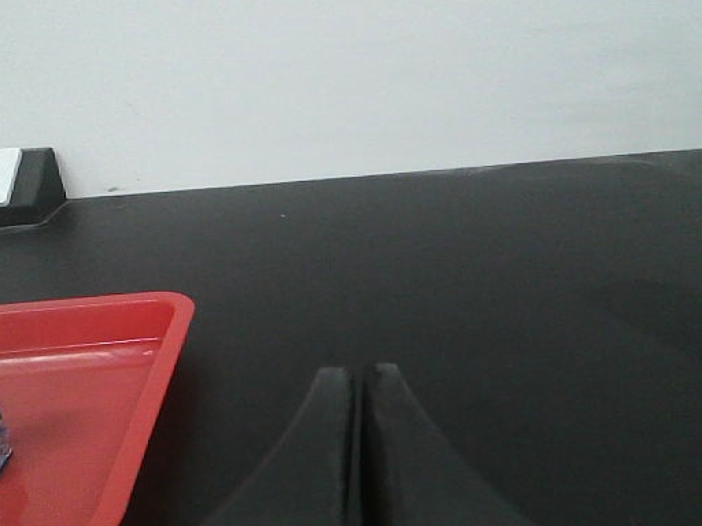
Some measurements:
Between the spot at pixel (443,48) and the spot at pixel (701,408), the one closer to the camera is the spot at pixel (701,408).
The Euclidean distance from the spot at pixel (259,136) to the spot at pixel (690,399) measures 58.7 cm.
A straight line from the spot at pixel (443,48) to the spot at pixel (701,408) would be 53.9 cm long.
